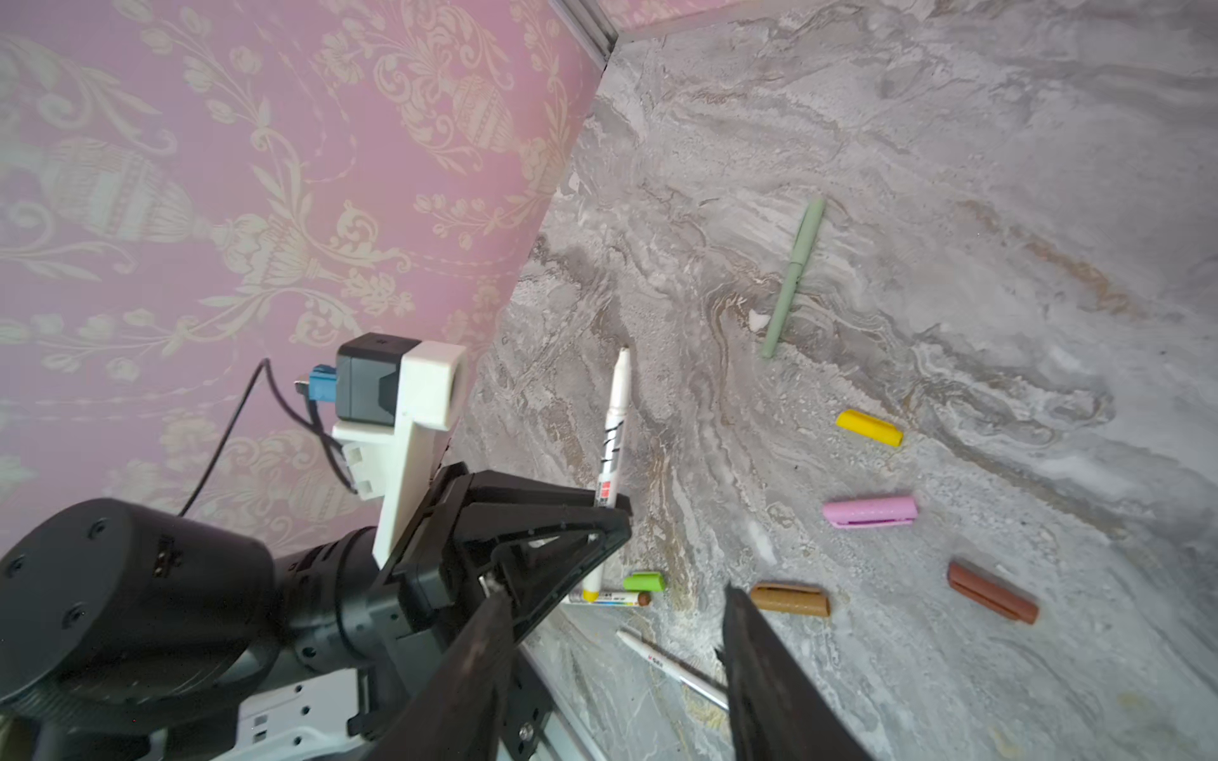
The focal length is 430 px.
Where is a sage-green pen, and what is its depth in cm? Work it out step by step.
Position in the image: (809, 226)
Endpoints: (765, 358), (818, 198)
Size in pixels = sqrt((818 - 765)^2 + (358 - 198)^2) = 169 px
True size: about 13.8 cm
Distance = focal length * true size / size in pixels = 430 * 13.8 / 169 = 35.1 cm
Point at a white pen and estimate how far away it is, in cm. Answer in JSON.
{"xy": [657, 659], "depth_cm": 36.4}
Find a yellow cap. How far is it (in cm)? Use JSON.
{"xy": [852, 418], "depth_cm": 31.6}
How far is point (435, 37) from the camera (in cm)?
53.5
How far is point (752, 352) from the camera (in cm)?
38.7
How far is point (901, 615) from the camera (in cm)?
28.1
